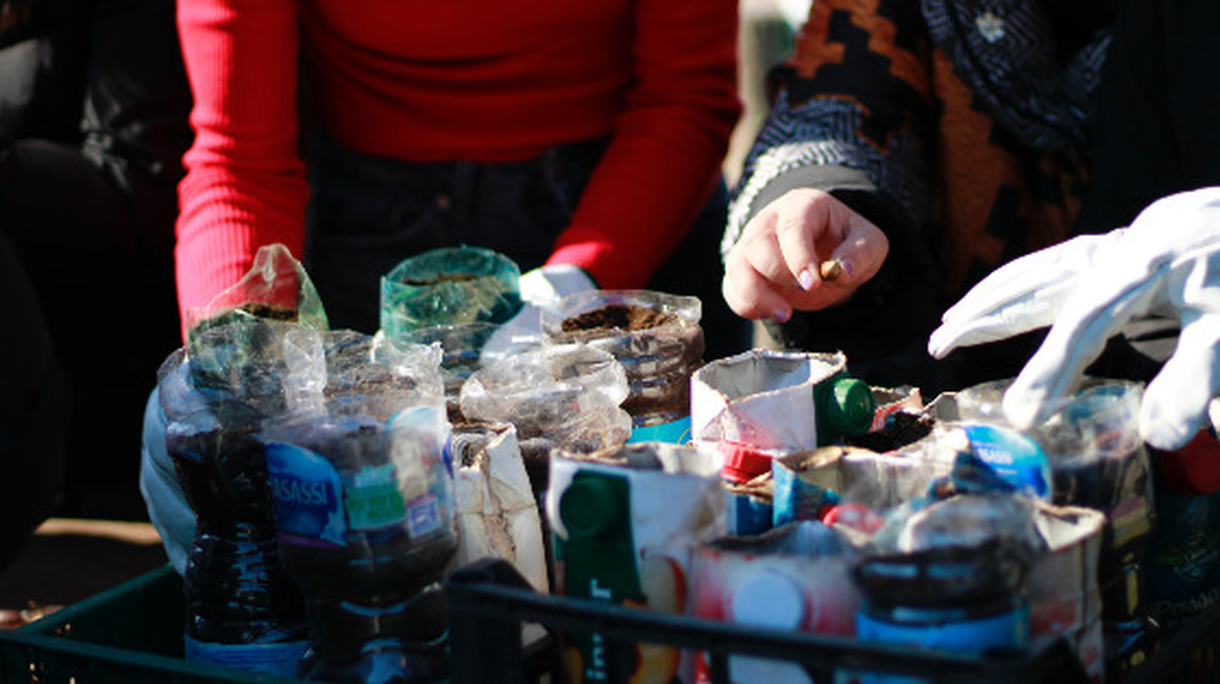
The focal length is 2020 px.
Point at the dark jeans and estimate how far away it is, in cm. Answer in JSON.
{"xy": [478, 216], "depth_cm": 172.5}
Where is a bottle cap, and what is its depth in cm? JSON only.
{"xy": [767, 602], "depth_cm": 96.3}
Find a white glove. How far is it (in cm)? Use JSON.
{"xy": [532, 308], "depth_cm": 139.1}
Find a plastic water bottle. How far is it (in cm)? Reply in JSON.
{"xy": [234, 554], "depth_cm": 115.2}
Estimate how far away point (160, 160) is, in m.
2.30
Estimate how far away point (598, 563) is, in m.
1.02
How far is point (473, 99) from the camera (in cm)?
169.0
